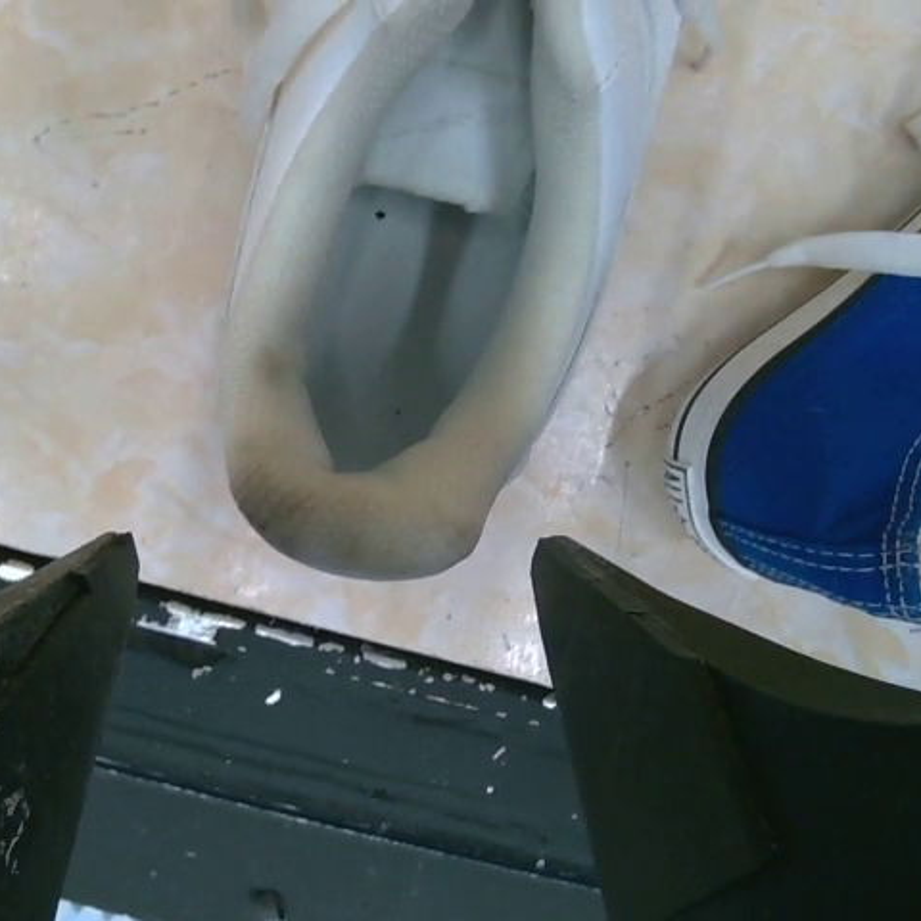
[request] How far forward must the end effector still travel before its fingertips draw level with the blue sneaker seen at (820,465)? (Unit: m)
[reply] 0.031 m.
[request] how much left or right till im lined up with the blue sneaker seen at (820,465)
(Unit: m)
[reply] 0.112 m to the right.
